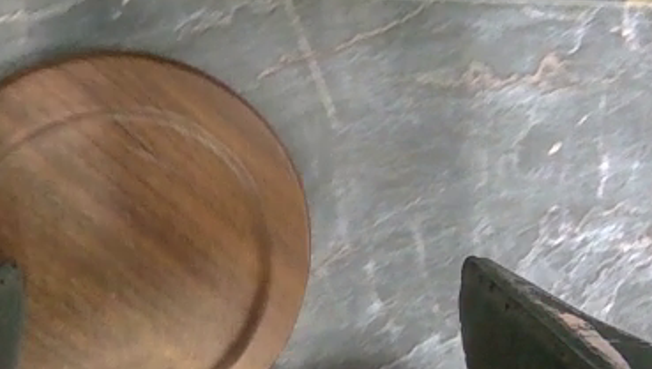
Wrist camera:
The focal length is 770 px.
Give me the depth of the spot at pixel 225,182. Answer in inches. Looks like 6.4 in.
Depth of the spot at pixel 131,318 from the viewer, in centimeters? It's 15.8 cm away.
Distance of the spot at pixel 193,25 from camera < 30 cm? Yes.
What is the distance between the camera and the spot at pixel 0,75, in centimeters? Approximately 14.5 cm.
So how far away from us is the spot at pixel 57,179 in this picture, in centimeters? That's 14.5 cm.
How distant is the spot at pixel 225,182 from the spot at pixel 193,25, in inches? That's roughly 1.4 in.
